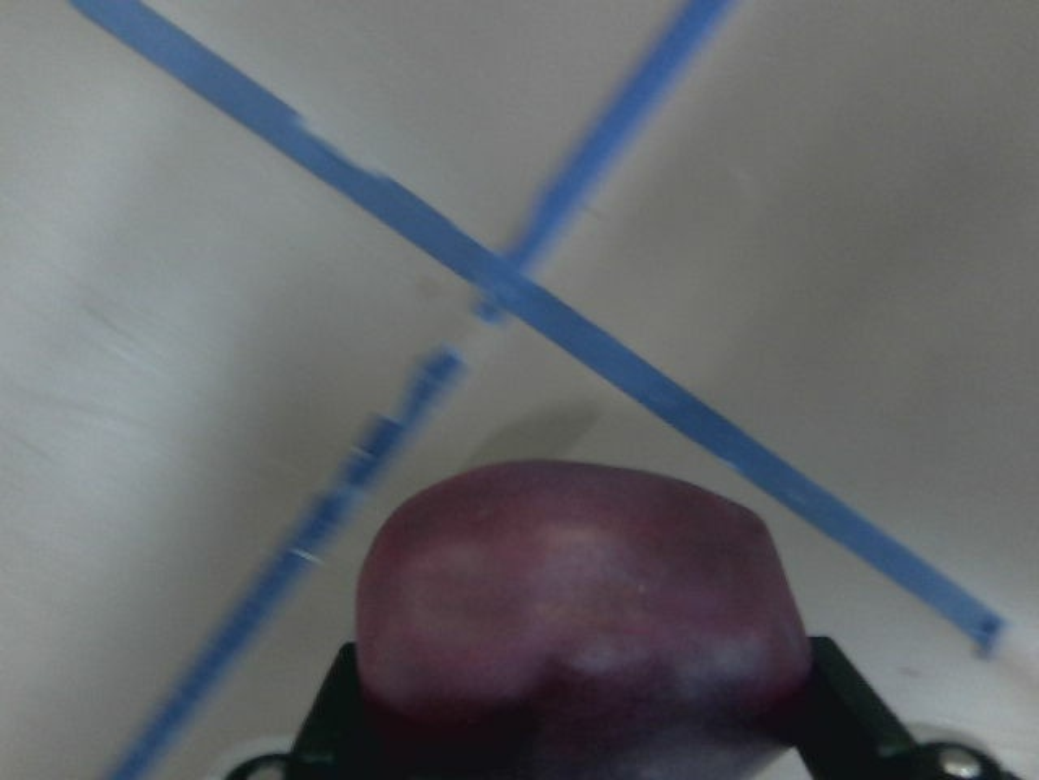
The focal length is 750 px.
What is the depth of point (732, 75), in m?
0.179
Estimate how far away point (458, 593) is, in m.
0.128
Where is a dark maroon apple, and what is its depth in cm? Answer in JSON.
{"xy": [572, 621], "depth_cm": 12.5}
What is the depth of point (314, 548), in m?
0.204
